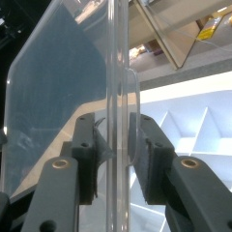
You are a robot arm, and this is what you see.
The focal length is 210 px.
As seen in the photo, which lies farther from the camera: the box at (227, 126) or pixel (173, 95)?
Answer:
pixel (173, 95)
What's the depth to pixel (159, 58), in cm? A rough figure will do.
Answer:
approximately 212 cm
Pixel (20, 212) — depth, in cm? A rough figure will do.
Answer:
approximately 6 cm
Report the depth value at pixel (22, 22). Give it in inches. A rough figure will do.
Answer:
approximately 49 in
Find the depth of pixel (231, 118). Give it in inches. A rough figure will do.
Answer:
approximately 11 in
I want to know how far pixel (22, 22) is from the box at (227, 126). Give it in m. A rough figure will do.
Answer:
approximately 1.33 m
